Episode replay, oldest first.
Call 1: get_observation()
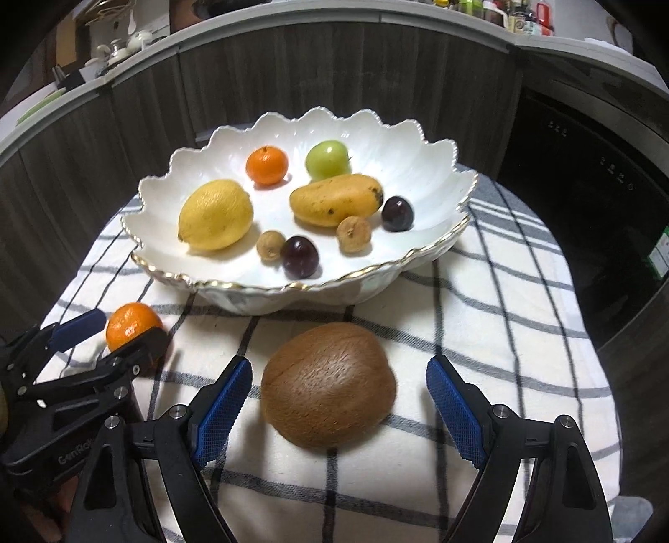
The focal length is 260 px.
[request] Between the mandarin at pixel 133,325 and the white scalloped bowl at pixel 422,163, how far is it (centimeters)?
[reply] 26.9 cm
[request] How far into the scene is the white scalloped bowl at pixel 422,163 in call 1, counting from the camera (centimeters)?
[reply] 21.7 cm
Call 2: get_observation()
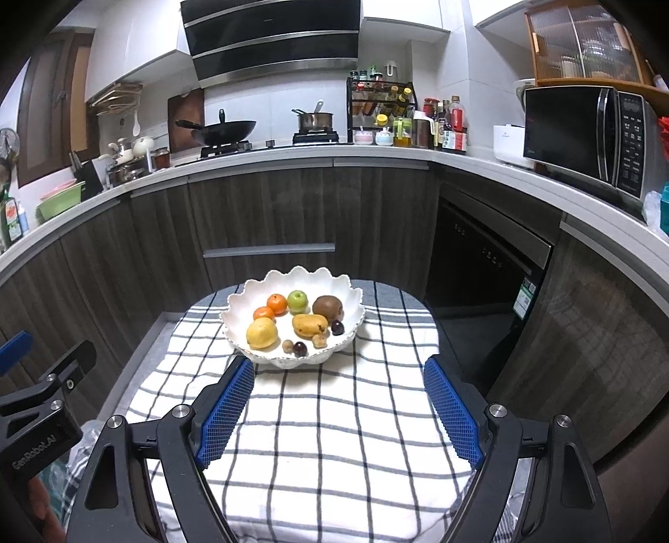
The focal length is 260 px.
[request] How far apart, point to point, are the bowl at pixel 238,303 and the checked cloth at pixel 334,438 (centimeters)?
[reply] 34.2 cm
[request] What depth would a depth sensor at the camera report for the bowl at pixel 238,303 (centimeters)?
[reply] 52.5 cm
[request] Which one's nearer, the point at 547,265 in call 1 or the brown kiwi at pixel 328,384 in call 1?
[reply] The brown kiwi at pixel 328,384 in call 1
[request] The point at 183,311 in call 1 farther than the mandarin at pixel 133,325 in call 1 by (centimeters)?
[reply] 4.5 cm
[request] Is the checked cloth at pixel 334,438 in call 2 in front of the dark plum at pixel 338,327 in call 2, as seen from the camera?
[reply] Yes
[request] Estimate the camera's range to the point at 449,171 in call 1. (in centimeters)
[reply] 18.5 cm
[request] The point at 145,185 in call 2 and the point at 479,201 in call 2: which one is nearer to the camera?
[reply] The point at 479,201 in call 2
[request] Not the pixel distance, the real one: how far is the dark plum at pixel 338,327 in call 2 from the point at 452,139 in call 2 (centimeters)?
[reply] 84.4 cm
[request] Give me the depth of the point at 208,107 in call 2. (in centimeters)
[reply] 111.1 cm
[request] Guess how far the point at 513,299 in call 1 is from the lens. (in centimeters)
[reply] 17.3 cm
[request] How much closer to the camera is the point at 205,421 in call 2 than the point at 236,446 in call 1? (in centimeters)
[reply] 4.4 cm
